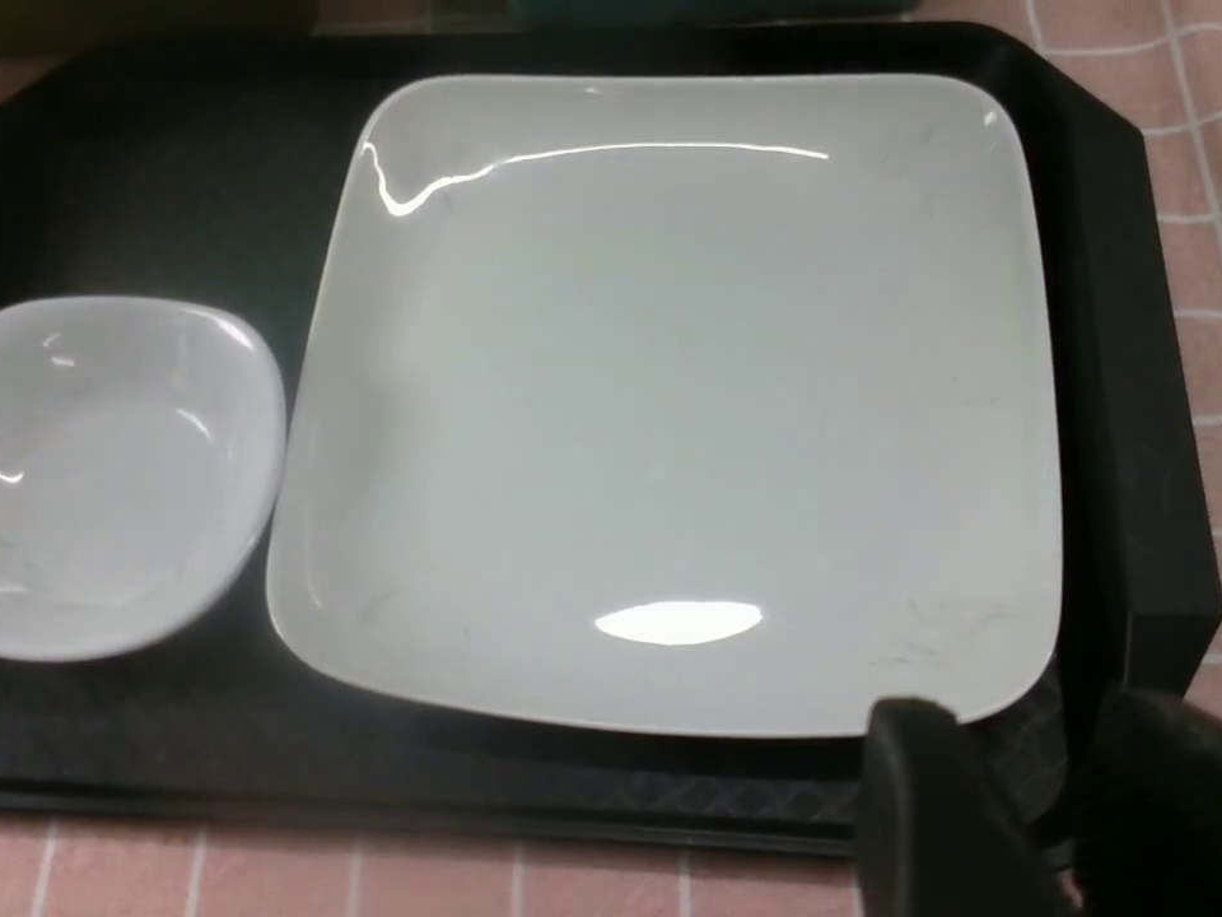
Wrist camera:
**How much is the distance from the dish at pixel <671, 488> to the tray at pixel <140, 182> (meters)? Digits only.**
0.247

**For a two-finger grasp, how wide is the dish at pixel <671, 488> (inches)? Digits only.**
9.4

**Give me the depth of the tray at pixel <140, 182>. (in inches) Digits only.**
17.8

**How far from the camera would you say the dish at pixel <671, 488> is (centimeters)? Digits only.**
37.3

